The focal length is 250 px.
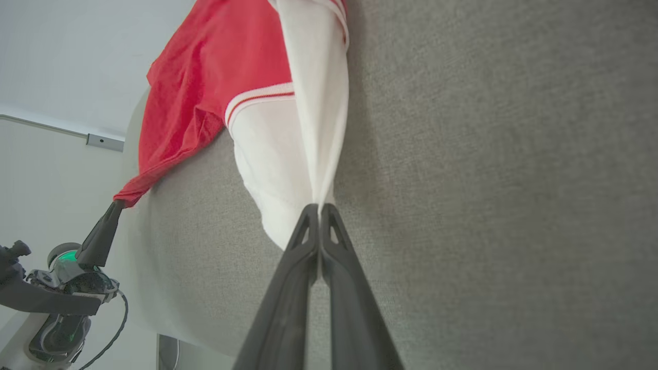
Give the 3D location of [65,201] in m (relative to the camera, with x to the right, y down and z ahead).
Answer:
(-0.876, 0.061, 0.803)

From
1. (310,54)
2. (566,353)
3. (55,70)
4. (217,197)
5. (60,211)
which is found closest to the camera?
(566,353)

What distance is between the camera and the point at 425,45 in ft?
0.415

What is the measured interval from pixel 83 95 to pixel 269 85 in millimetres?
927

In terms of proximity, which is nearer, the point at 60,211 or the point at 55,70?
the point at 55,70

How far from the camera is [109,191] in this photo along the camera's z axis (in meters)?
0.898

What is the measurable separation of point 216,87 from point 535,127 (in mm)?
233

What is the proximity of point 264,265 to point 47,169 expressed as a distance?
1061mm

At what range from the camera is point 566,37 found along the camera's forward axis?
93mm

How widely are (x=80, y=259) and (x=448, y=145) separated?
380mm

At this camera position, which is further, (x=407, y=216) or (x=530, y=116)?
(x=407, y=216)

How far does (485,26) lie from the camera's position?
0.111 m

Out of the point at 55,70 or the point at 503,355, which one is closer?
the point at 503,355

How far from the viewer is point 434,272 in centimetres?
12.0

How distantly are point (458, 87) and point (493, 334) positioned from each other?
110mm

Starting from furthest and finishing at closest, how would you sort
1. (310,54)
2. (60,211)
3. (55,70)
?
(60,211) → (55,70) → (310,54)

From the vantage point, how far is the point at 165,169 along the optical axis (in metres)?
0.292

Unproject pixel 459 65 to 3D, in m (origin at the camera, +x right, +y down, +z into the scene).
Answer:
(0.062, -0.055, 0.116)

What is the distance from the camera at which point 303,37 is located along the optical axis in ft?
0.453

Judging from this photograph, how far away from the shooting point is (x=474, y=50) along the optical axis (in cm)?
11.3

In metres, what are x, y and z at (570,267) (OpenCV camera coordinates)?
(0.091, 0.031, 0.090)

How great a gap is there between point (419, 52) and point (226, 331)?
0.883ft

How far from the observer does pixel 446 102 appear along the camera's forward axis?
4.66 inches
